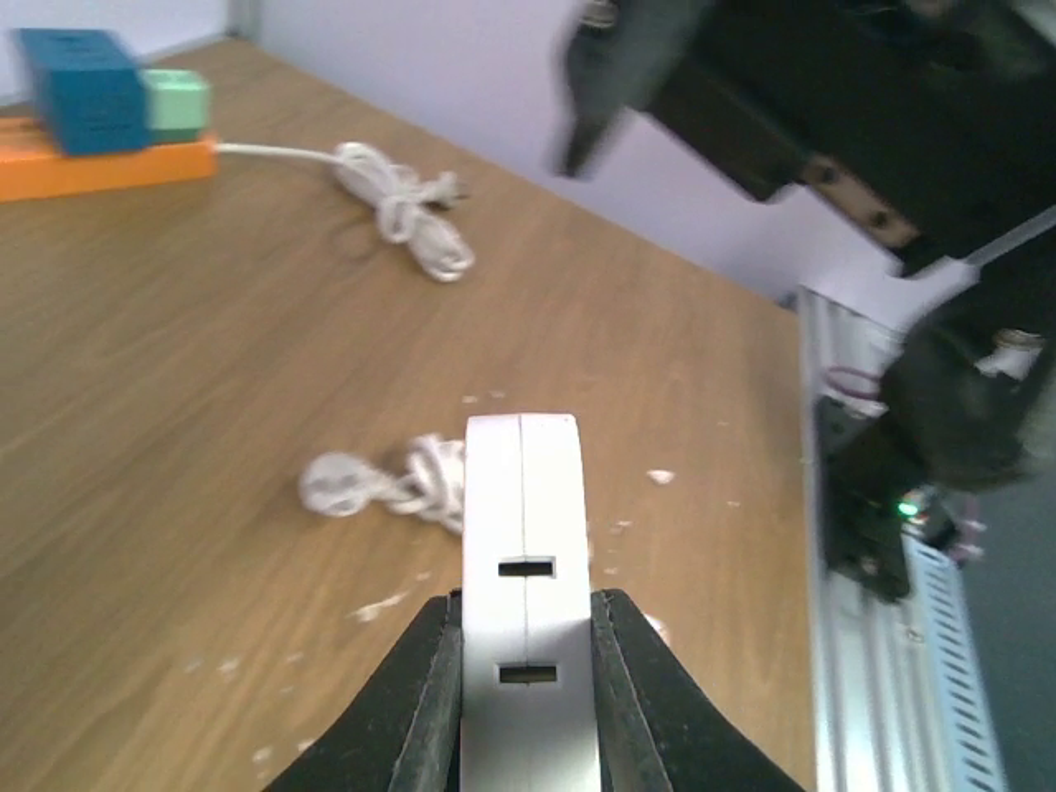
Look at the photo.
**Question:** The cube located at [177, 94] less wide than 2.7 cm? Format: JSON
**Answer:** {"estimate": false}

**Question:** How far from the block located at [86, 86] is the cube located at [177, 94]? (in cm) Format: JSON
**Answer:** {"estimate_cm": 6.2}

